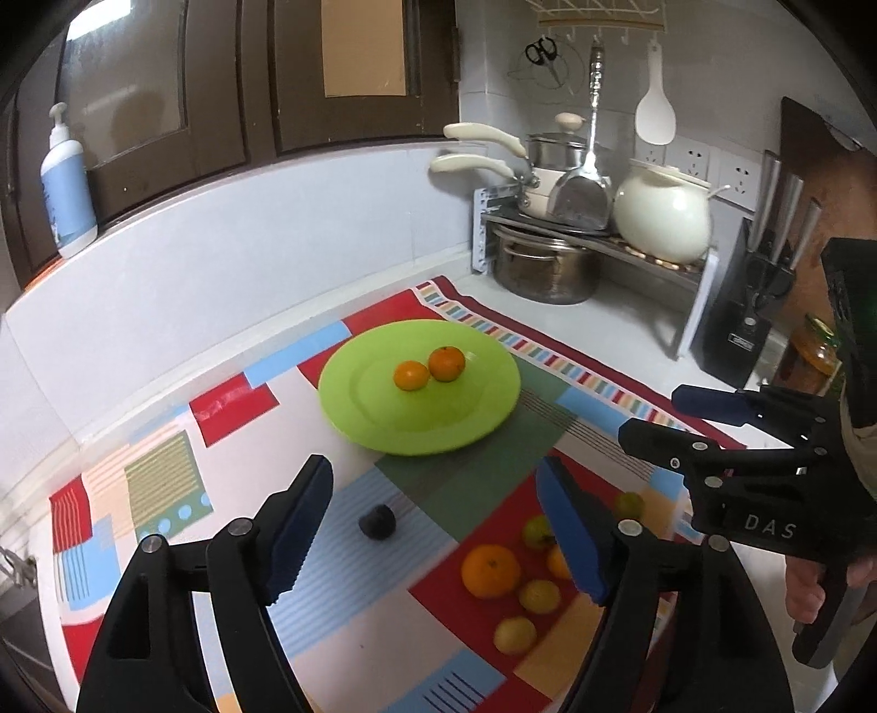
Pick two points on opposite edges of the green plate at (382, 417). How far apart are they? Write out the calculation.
True size ≈ 21.5 cm
Opposite edges: (320, 398), (519, 376)
Apparent size = √((519 − 320)² + (398 − 376)²) = 200 px
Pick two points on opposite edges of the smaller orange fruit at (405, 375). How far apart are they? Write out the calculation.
True size ≈ 3.7 cm
Opposite edges: (393, 375), (428, 375)
Apparent size = 428 − 393 = 35 px
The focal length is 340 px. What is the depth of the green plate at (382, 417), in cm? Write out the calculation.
Distance = focal length × true size ÷ apparent size = 340 × 21.5 ÷ 200 = 36.5 cm
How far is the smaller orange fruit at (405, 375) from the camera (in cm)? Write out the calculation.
Distance = focal length × true size ÷ apparent size = 340 × 3.7 ÷ 35 = 35.9 cm
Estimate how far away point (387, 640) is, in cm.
17.8
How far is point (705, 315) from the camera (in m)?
0.48
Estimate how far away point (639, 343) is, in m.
0.44
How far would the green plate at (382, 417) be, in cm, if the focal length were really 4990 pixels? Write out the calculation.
Distance = focal length × true size ÷ apparent size = 4990 × 21.5 ÷ 200 = 536.4 cm
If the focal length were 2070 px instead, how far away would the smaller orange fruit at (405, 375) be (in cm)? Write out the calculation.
Distance = focal length × true size ÷ apparent size = 2070 × 3.7 ÷ 35 = 218.8 cm
